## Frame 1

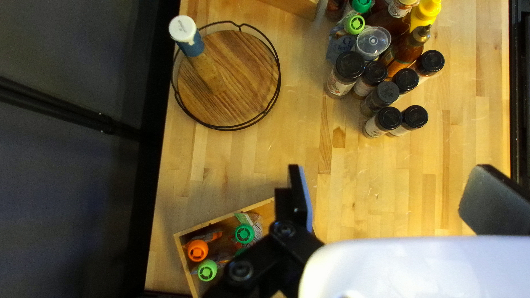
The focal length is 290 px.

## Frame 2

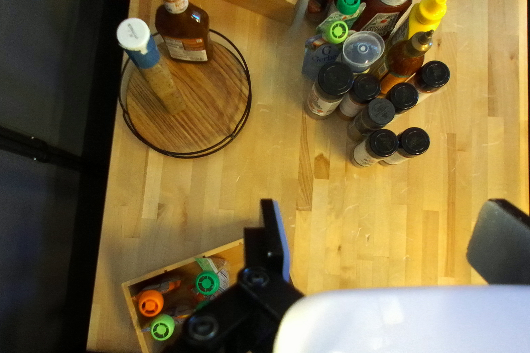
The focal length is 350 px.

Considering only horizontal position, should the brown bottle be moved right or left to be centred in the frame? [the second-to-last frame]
left
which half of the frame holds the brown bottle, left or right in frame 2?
left
